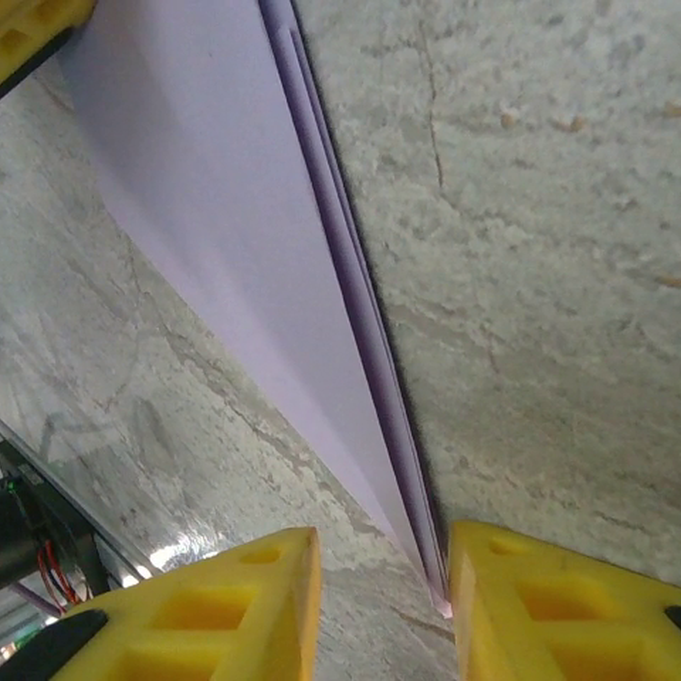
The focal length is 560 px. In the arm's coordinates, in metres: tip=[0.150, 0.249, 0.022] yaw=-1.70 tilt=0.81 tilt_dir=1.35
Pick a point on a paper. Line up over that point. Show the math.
Paper: pixel (236, 241)
Where the gripper would land: (417, 528)
Offset right in the picture ≈ -0.048 m
Offset up in the picture ≈ 0.045 m
Picture right, in the arm's axes = (cos(yaw), sin(yaw)) = (cos(-1.70), sin(-1.70)) = (-0.129, -0.992)
Picture up, in the arm's axes = (-sin(yaw), cos(yaw)) = (0.992, -0.129)
Move = offset right × picture right + offset up × picture up = -0.048 × (-0.129, -0.992) + 0.045 × (0.992, -0.129) = (0.051, 0.042) m
Target = tip + move = (0.150, 0.249) + (0.051, 0.042) = (0.201, 0.291) m
Distance to move = √(0.051² + 0.042²) = 0.066 m
Already lined up (within 0.02 m)? 0.066 ≥ 0.02, so no
